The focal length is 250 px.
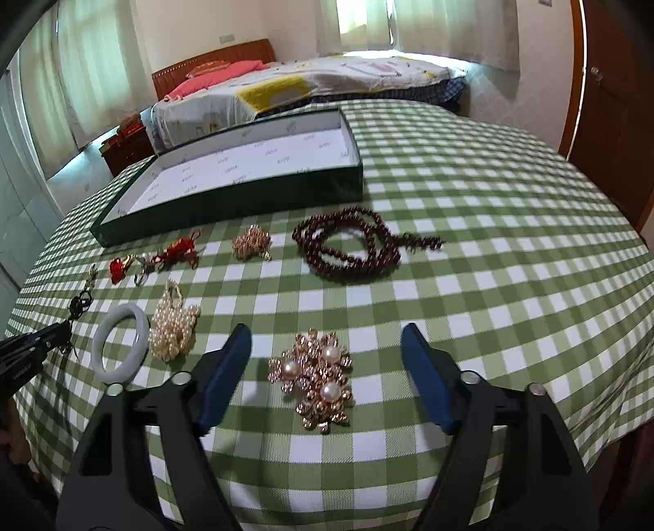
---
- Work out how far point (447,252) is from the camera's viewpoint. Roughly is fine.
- 163 mm
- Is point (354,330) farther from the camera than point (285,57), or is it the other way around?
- point (285,57)
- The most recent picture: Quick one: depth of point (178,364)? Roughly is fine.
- 129 mm
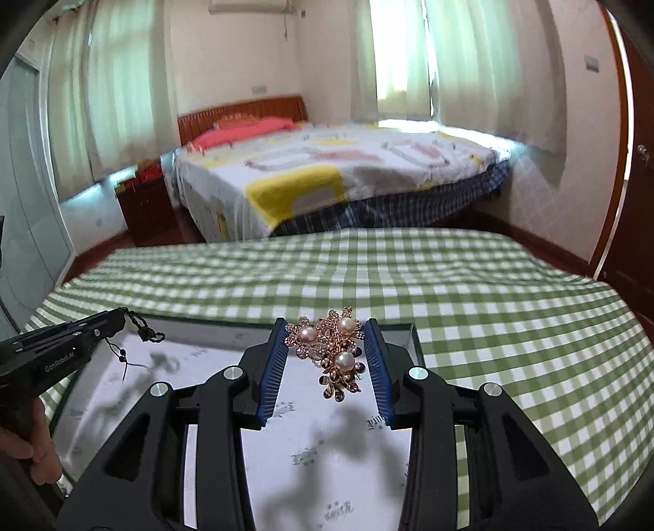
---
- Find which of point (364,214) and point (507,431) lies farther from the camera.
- point (364,214)
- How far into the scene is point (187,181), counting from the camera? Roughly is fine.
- 1158 mm
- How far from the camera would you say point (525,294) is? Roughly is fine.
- 241 mm
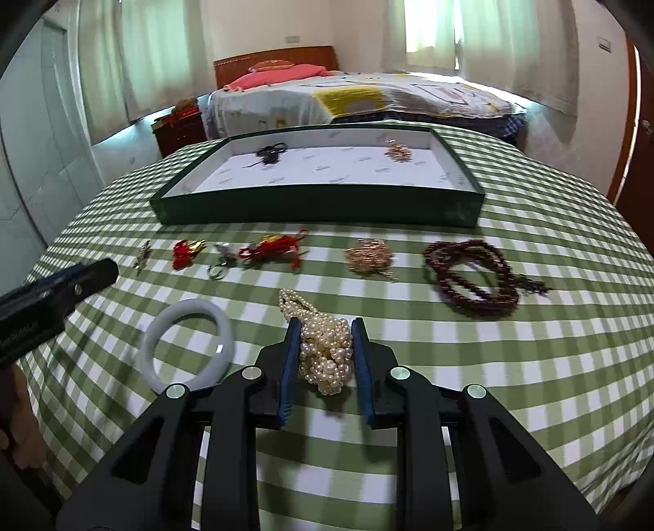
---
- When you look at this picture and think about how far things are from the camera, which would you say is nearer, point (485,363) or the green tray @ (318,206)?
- point (485,363)
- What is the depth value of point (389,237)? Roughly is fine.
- 192 mm
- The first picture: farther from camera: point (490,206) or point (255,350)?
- point (490,206)
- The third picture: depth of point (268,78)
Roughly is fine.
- 1661 mm
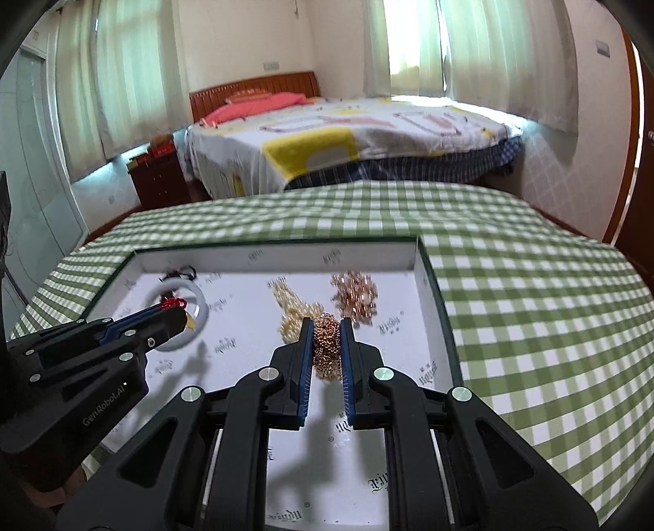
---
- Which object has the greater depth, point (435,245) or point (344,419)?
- point (435,245)
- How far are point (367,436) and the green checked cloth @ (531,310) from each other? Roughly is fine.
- 174 mm
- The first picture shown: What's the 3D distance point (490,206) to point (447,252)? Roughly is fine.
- 83 mm
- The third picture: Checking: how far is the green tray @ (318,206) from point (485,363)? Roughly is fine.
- 165 mm
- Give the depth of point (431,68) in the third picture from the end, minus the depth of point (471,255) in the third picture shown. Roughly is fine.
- 1007 mm
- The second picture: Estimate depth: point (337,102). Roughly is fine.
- 2031 mm
